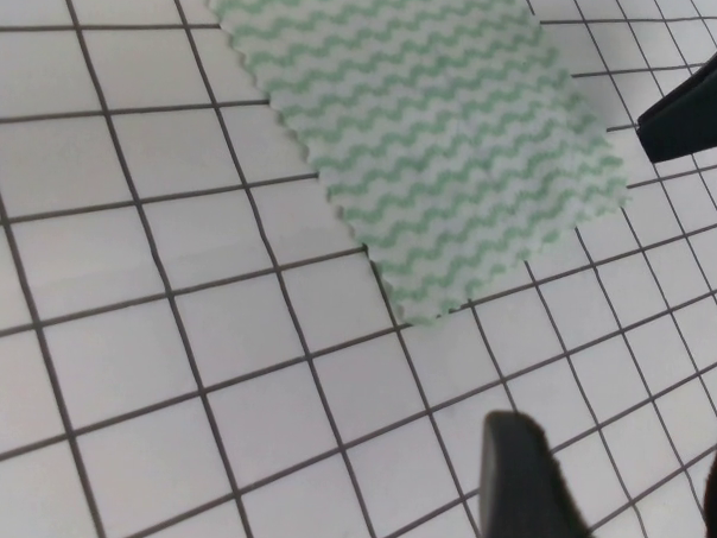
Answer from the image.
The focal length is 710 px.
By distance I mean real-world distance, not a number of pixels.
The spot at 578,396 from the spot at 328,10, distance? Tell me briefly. Just about 232 mm.
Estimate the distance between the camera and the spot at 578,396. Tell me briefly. Estimated at 362 mm.
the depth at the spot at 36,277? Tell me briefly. Roughly 254 mm.
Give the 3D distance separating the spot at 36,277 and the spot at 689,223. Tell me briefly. Estimated: 385 mm.
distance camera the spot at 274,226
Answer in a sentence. It's 310 mm away.
